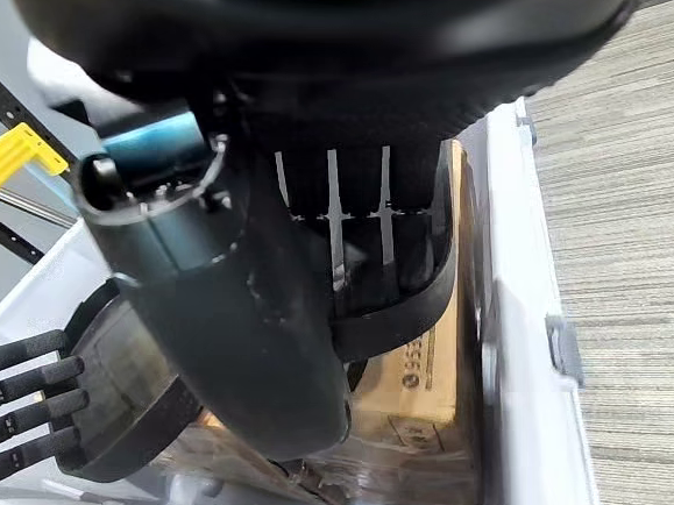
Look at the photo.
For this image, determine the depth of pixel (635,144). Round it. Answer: approx. 82 centimetres
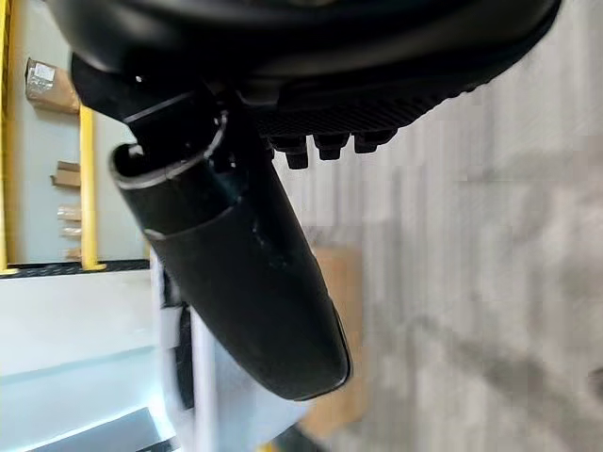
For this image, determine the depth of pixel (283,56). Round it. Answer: approx. 5 centimetres
